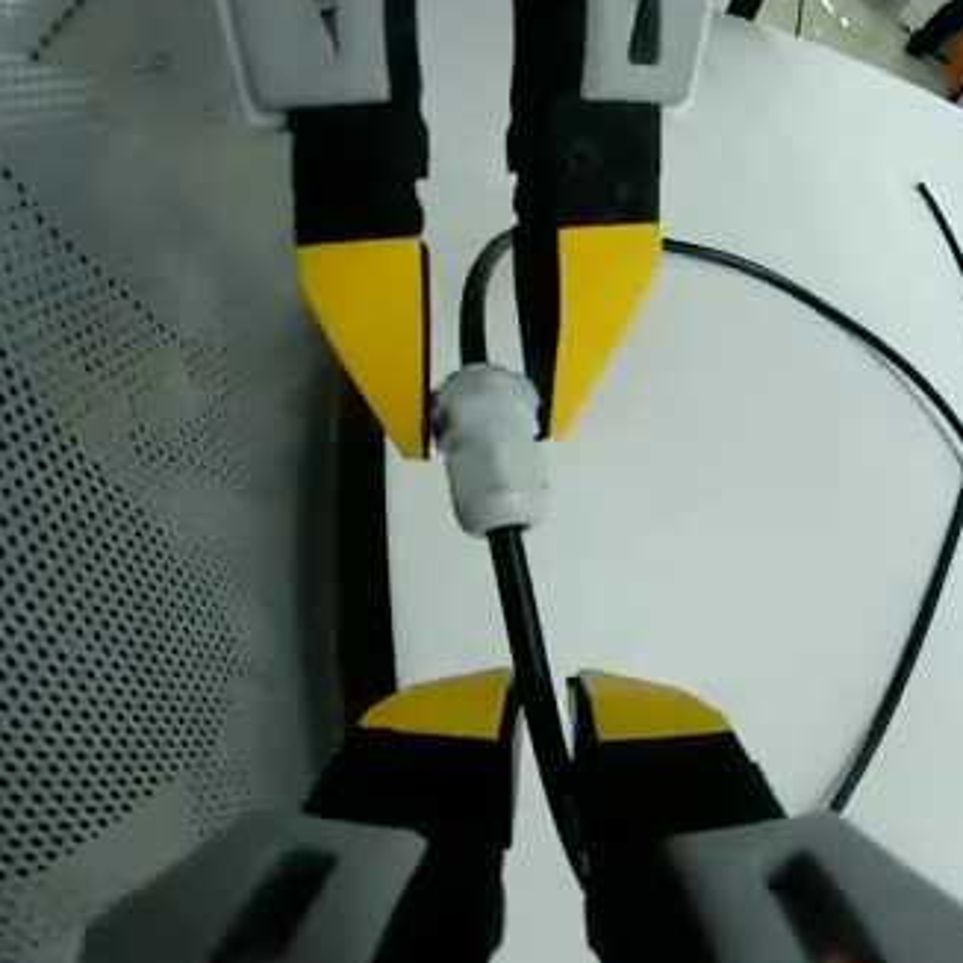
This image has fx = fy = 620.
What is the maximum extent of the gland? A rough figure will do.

3 centimeters

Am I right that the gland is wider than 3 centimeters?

no

